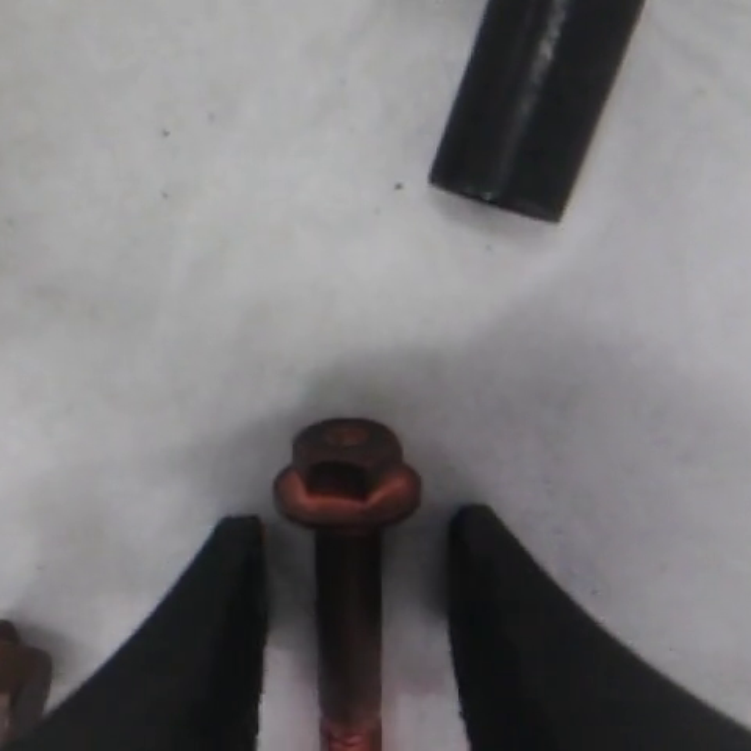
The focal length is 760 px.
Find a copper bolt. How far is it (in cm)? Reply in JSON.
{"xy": [348, 601], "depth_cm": 9.9}
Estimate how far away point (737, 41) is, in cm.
9.2
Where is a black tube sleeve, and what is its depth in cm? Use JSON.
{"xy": [535, 94], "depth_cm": 8.2}
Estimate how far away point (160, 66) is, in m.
0.091
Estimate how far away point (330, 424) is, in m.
0.100
